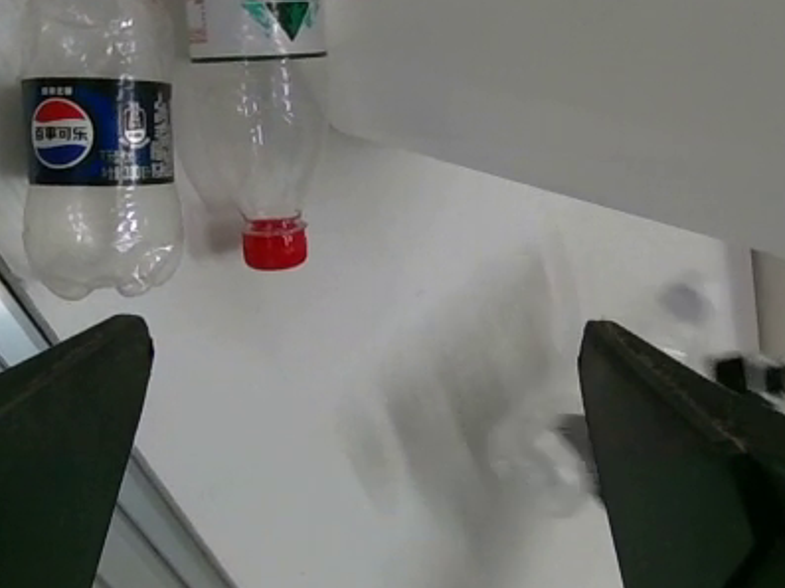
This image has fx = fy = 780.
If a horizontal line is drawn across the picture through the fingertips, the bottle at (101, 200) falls above it.
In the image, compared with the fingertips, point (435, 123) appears higher.
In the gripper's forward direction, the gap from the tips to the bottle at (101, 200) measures 11.9 cm.
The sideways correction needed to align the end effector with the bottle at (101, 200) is 10.5 cm left.
